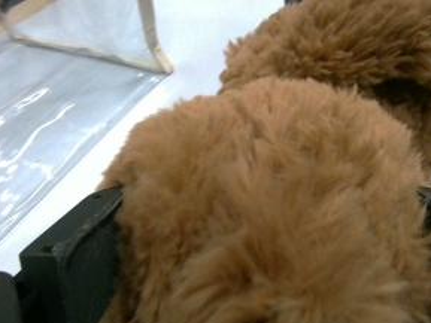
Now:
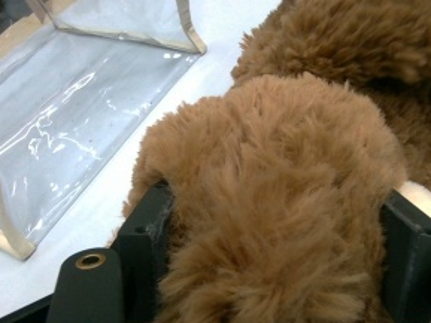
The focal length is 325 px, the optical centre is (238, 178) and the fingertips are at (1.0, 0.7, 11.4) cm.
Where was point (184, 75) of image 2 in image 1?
[147, 94]
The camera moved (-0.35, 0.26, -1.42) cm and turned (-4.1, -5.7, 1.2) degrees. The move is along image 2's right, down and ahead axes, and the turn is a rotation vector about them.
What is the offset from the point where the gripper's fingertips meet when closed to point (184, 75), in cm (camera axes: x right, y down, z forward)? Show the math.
Same point in image 1: (147, 94)
Lens distortion: small
With the camera's turn undone = (147, 94) rotated by (4.1, 5.7, -1.2) degrees = (178, 73)
Disparity in x = 178 − 184 = -6 px, too small to triangulate
Estimated depth ≈ 31.4 cm
Right of the camera ≈ -5.3 cm
Down from the camera ≈ -10.1 cm
From the fingertips = (right, down, depth) − fingertips = (-5.3, -10.1, 31.4) − (1.0, 0.7, 11.4) = (-6.3, -10.8, 20.0) cm
Between the fingers? no
